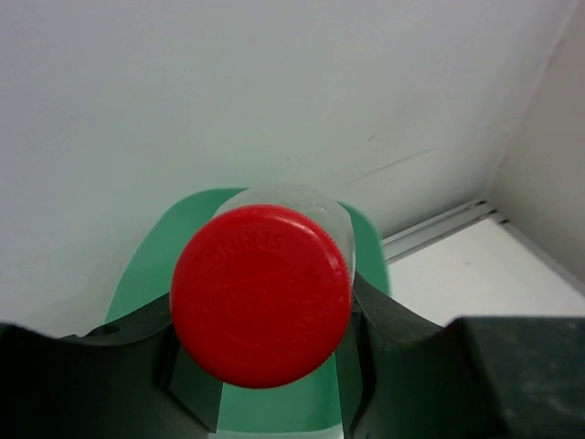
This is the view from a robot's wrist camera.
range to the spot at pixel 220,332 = 73 mm
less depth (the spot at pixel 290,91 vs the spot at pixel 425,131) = The spot at pixel 290,91
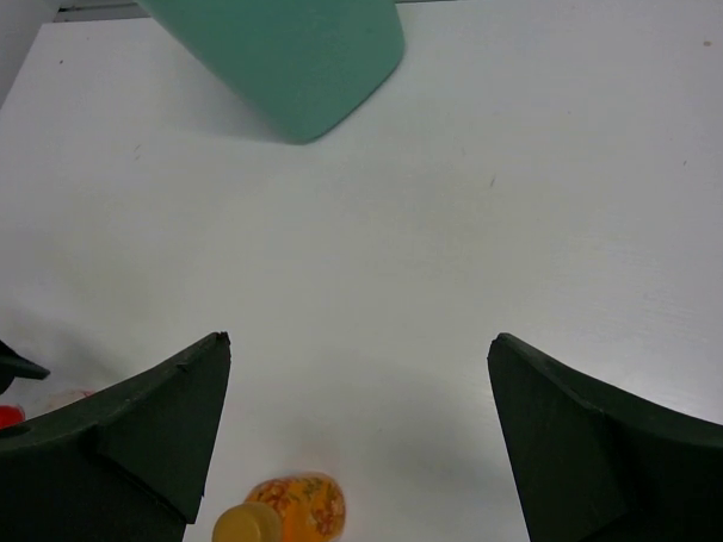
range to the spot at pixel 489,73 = 473 mm
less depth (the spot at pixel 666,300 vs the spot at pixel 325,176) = The spot at pixel 666,300
